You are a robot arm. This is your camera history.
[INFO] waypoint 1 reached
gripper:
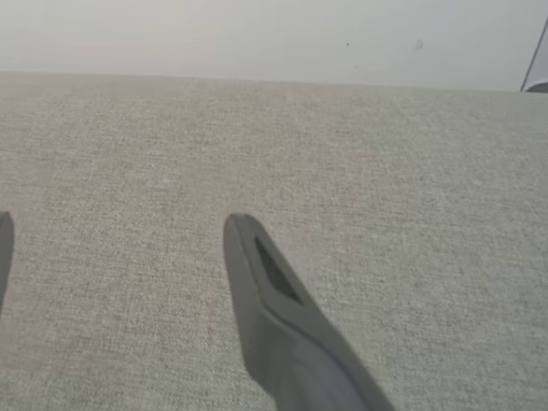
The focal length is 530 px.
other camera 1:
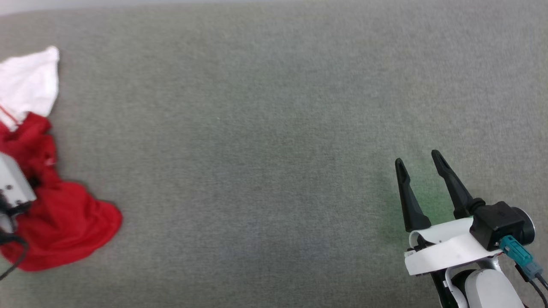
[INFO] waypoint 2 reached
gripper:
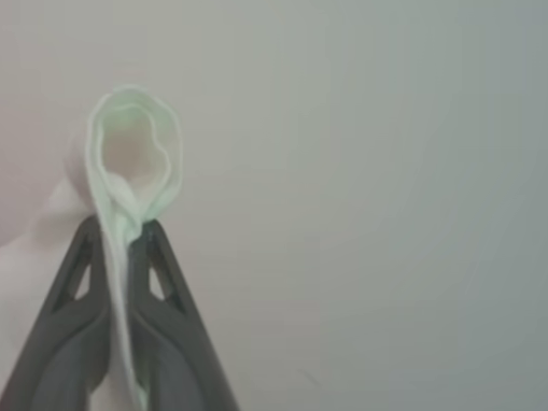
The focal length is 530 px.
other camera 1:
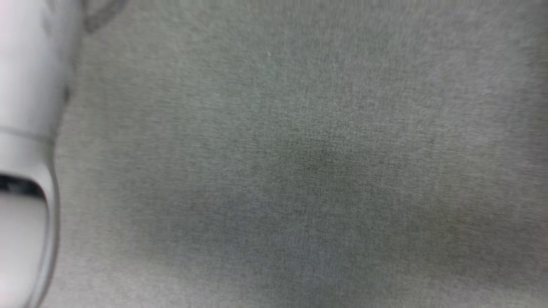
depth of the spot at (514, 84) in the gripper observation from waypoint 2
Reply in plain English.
That's 225 millimeters.
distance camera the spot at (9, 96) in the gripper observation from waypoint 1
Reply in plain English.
The camera is 315 millimeters from the spot at (9, 96) in the gripper observation from waypoint 1.
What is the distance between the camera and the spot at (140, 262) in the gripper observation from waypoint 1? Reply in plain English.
202 millimeters, roughly.
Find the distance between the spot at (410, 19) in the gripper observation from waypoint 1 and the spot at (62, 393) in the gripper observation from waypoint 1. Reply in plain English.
Best guess: 487 millimeters.
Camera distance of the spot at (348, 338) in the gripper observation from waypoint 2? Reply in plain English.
Depth: 285 millimeters.
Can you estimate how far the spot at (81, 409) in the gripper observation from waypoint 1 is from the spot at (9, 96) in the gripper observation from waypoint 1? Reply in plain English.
Best guess: 238 millimeters.
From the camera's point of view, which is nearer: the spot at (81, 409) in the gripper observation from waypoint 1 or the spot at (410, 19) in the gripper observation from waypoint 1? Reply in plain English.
I'd say the spot at (81, 409) in the gripper observation from waypoint 1.
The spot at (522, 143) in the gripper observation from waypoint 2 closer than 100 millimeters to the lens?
no
